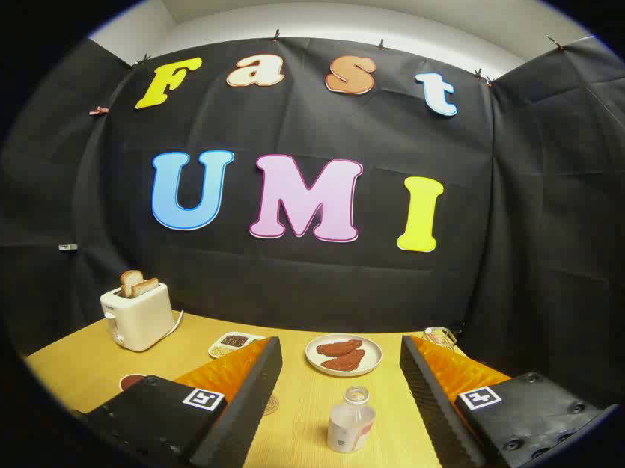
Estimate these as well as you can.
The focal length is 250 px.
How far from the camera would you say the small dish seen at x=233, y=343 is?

0.589 m

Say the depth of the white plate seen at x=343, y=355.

0.553 m

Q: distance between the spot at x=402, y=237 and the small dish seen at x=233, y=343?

0.653 m

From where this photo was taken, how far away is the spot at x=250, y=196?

0.776 m

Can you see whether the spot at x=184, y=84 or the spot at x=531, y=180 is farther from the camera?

the spot at x=184, y=84

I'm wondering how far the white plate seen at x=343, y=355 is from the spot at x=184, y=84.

1.305 m

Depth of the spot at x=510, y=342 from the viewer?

0.607 m

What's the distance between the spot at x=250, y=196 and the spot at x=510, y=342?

1.127 m

